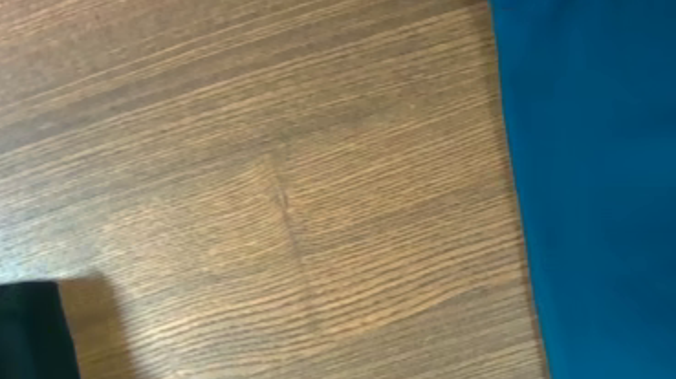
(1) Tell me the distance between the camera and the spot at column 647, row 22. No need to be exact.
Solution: 0.30 metres
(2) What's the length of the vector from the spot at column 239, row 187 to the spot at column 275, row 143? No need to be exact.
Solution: 0.03 metres
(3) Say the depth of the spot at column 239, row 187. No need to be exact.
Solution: 0.31 metres
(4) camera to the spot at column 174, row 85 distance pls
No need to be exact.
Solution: 0.32 metres
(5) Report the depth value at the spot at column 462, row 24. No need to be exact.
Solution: 0.31 metres
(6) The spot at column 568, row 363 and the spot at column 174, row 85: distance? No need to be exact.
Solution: 0.24 metres
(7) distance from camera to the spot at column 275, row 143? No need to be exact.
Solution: 0.31 metres
